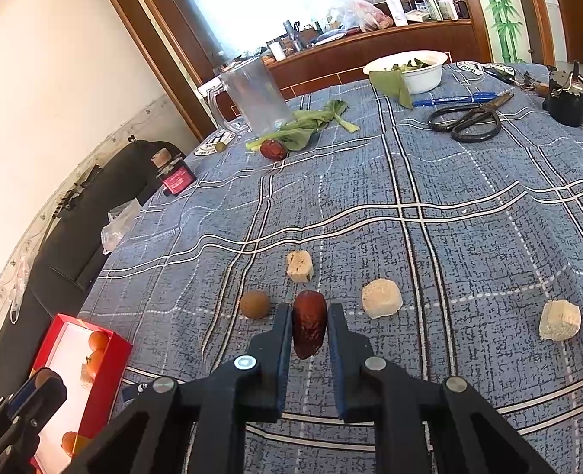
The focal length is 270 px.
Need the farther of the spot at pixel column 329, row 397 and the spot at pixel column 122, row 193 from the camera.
The spot at pixel column 122, row 193.

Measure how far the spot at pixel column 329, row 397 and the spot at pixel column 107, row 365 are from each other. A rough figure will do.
Approximately 23 cm.

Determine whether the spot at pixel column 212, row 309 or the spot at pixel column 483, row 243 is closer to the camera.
The spot at pixel column 483, row 243.

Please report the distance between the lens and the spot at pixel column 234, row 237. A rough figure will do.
Approximately 28 cm.

